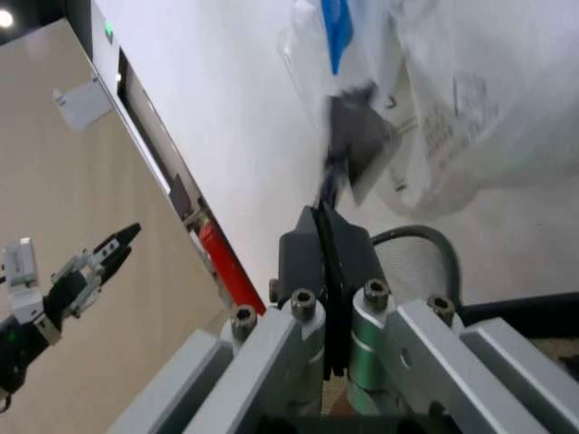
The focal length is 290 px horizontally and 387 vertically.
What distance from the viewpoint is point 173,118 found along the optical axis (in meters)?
0.92

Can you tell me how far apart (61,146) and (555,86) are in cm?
240.7

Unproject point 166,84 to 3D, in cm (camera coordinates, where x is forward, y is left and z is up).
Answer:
(86.8, 35.9, 29.8)

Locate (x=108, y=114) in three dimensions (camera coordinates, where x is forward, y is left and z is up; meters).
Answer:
(2.079, 1.277, 0.557)

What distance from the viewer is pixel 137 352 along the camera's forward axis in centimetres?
203.2

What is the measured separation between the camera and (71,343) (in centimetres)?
184.0

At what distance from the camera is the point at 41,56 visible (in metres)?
1.91

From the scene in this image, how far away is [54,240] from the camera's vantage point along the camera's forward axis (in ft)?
6.05

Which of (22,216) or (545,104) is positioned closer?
(545,104)

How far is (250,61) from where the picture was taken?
1.986 ft

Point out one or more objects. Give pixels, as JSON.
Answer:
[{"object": "bag", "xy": [452, 108]}]

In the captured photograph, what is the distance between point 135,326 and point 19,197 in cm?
91.8

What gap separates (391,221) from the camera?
539 mm

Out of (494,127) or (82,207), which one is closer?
(494,127)

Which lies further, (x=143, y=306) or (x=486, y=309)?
(x=143, y=306)

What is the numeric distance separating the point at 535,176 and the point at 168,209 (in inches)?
87.02

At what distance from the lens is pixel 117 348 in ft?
6.47

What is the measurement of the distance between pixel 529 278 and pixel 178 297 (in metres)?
2.18
